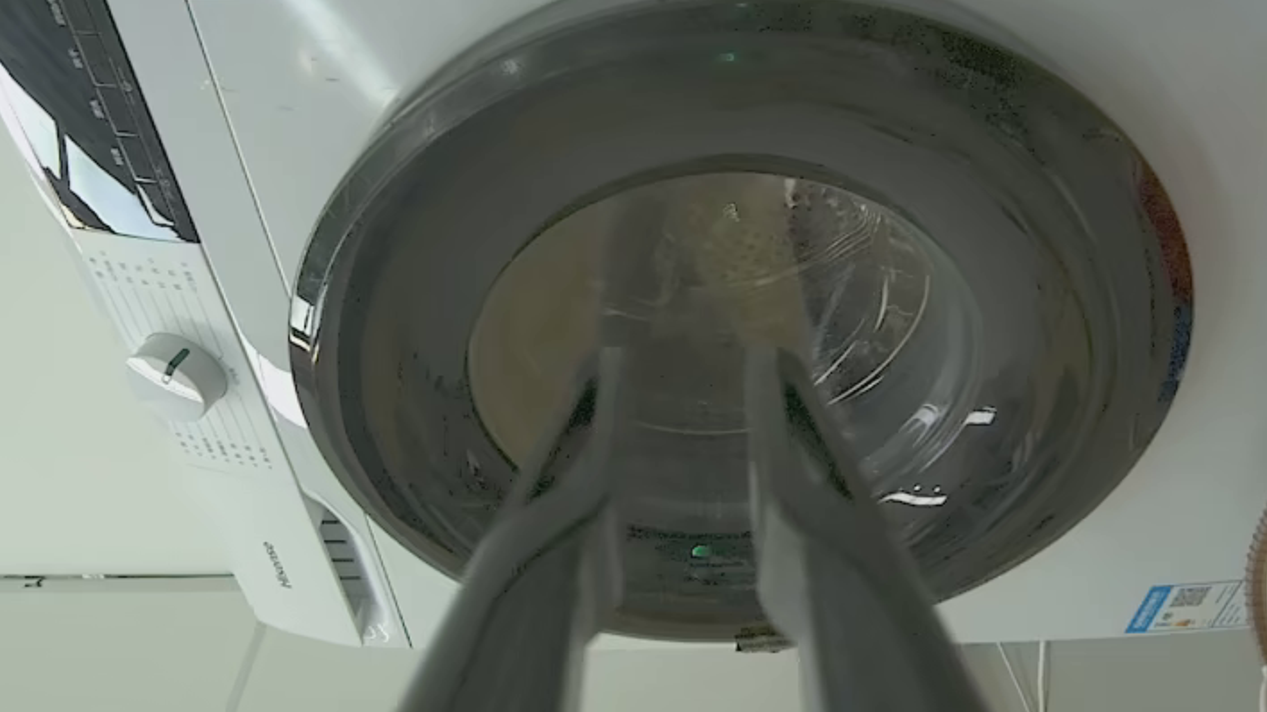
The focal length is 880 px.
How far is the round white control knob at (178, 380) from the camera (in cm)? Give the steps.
True size ≈ 5.2 cm
Edges: (139, 347), (209, 406)
Apparent size = √((209 - 139)² + (406 - 347)²) = 92 px
Distance = focal length · true size / apparent size = 880 · 5.2 / 92 = 49.7 cm
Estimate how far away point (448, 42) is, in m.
0.40
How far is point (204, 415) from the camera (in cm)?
56.3
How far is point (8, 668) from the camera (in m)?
1.40
